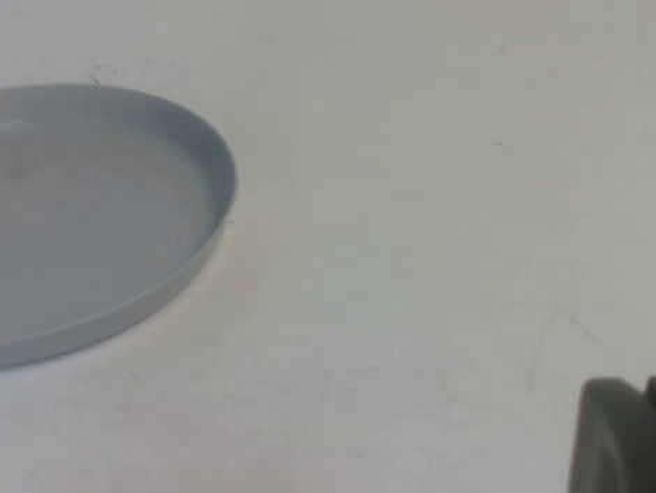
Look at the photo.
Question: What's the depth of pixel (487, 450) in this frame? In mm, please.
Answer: approximately 283 millimeters

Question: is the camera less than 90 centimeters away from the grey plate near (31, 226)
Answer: yes

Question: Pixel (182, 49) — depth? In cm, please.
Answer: approximately 50.0 centimeters

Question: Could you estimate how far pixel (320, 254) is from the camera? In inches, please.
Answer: approximately 14.2 inches

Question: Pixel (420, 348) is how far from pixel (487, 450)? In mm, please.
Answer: approximately 50 millimeters

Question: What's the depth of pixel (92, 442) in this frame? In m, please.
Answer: approximately 0.281 meters

